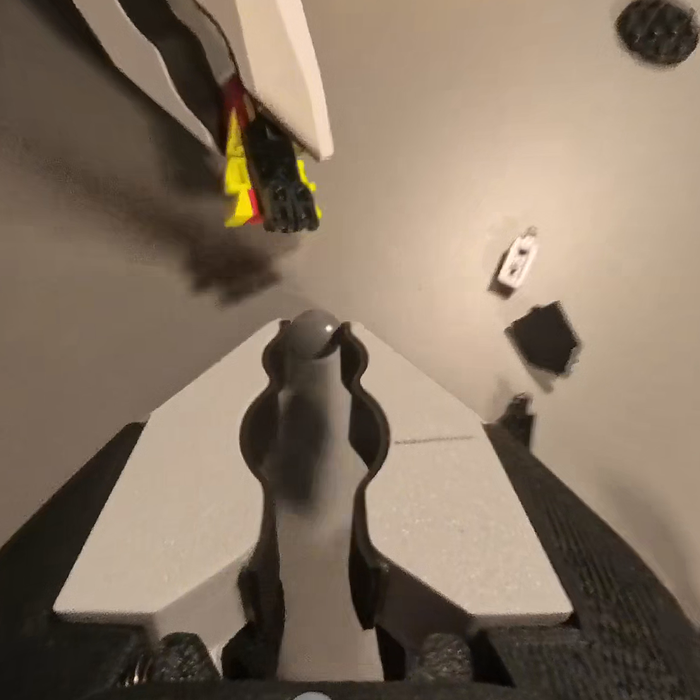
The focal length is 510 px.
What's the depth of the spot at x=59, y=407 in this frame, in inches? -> Looks like 6 in.
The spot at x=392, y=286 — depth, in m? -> Roughly 0.17 m.
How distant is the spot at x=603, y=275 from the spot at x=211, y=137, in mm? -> I'd say 140 mm.
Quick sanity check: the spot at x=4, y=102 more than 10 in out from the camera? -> No.
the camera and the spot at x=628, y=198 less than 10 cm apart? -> No.
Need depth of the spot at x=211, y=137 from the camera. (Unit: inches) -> 6 in or so.
